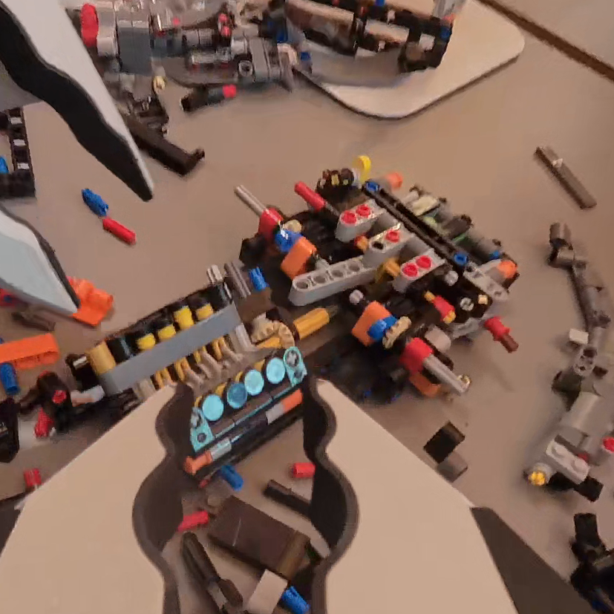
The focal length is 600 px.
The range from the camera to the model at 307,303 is 23 centimetres.
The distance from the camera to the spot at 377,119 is 36 centimetres.
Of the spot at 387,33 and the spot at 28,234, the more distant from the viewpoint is the spot at 387,33.
